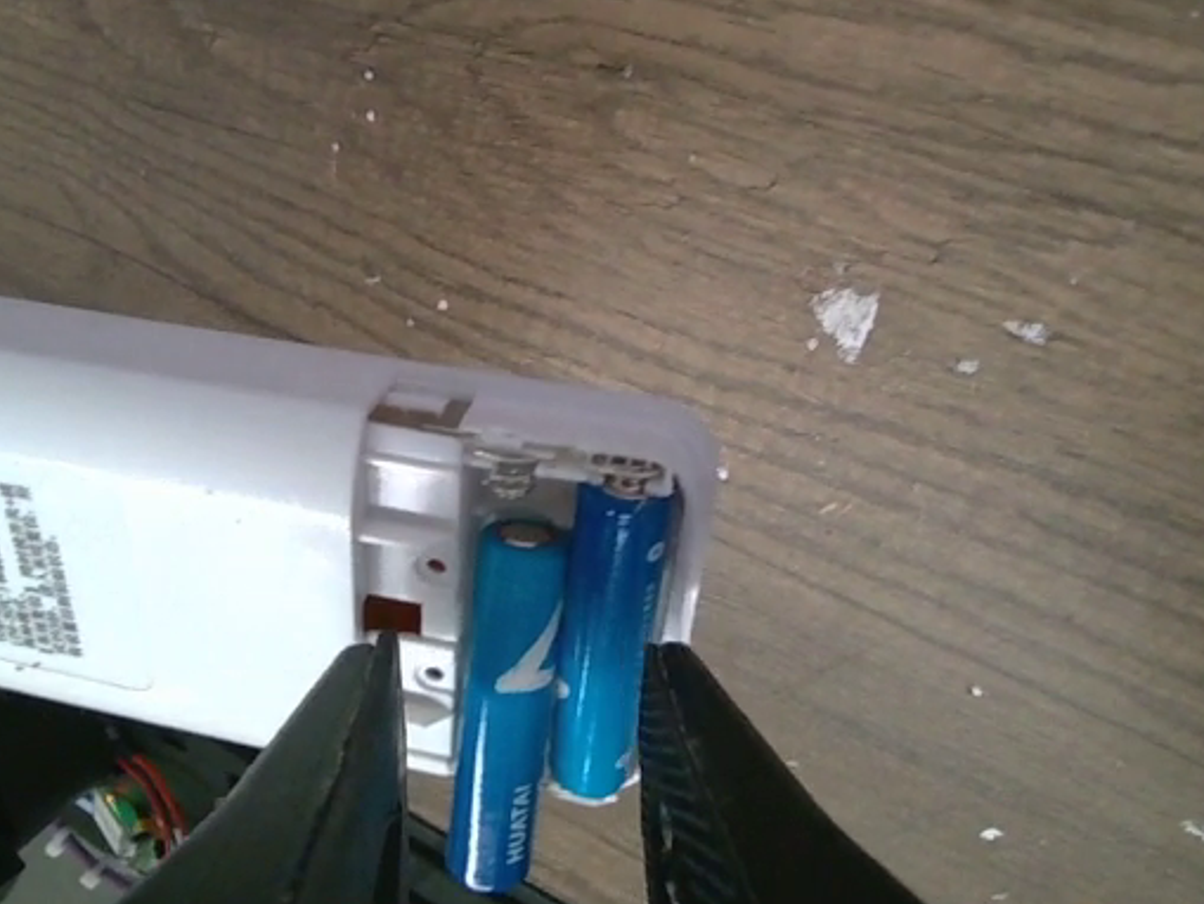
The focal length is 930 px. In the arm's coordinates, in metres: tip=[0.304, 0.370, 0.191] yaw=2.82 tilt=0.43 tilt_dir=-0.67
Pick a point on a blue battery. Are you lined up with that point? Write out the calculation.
Blue battery: pixel (519, 554)
Going straight down, the gripper lands at: (582, 667)
Error right in the image ~ -0.007 m
Error up in the image ~ 0.014 m
Image right, in the arm's axes = (cos(yaw), sin(yaw)) = (cos(2.82), sin(2.82)) = (-0.949, 0.316)
Image up, in the arm's axes = (-sin(yaw), cos(yaw)) = (-0.316, -0.949)
Move = error right * image right + error up * image up = -0.007 * (-0.949, 0.316) + 0.014 * (-0.316, -0.949) = (0.002, -0.015) m
Goal = tip + move = (0.304, 0.370) + (0.002, -0.015) = (0.306, 0.355) m
Distance to move = sqrt(0.002**2 + (-0.015)**2) = 0.015 m
Lined up (within 0.02 m)? 0.015 < 0.02, so yes
